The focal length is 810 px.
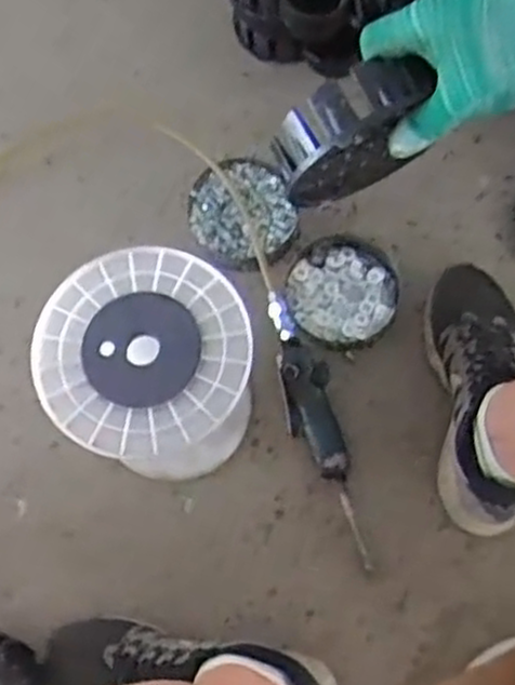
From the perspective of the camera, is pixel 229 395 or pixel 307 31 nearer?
pixel 229 395

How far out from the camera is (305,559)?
87.2 centimetres

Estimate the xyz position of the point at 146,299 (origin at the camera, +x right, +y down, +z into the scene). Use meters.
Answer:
(-0.100, -0.039, 0.735)

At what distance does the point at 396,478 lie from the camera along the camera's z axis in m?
0.891

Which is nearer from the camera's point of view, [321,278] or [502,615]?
[502,615]

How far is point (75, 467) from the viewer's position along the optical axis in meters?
0.897

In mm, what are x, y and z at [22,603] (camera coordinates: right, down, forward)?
(-247, 273, 870)

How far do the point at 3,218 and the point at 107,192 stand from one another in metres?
0.132

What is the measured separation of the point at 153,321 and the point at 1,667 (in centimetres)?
38.0

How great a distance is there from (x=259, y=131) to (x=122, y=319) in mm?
401

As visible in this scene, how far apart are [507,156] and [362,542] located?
0.503 metres

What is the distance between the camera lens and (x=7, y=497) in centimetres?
90.3

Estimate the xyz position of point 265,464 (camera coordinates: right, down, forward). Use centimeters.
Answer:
(0.9, 13.3, 89.8)

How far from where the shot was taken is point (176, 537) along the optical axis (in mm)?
886

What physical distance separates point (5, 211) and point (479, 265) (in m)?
0.578

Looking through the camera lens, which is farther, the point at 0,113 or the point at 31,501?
the point at 0,113

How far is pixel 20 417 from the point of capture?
0.918 m

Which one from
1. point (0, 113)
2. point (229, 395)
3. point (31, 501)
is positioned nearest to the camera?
point (229, 395)

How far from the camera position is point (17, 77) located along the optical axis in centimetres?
99.2

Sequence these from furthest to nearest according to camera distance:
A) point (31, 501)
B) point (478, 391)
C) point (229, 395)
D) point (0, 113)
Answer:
point (0, 113), point (31, 501), point (478, 391), point (229, 395)

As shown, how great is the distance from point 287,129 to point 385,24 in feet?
0.296

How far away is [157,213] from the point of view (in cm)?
101.9

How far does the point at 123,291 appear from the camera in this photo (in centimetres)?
73.9
